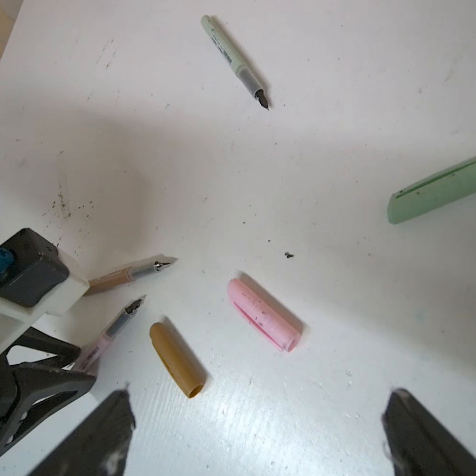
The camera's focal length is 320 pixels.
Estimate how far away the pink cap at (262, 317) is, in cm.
20.4
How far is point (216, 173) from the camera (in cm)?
25.9
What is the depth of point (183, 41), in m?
0.32
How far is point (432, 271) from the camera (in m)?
0.17
